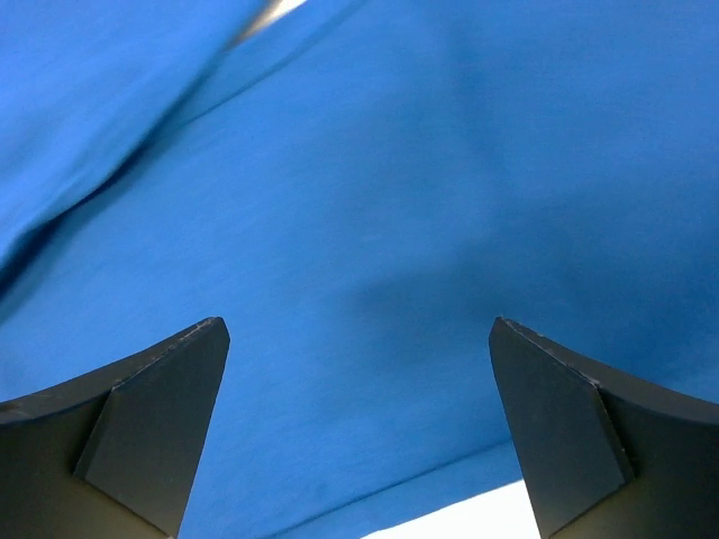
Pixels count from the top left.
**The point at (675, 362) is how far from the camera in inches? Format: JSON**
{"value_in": 7.5}

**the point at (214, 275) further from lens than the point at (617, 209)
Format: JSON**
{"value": true}

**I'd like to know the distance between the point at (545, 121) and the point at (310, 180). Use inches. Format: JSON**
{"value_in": 4.3}

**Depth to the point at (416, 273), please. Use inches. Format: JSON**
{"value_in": 8.3}

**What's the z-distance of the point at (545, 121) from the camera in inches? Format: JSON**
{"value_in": 7.6}

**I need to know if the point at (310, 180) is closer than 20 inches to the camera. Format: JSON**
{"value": true}

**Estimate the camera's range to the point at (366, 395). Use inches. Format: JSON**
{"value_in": 8.7}

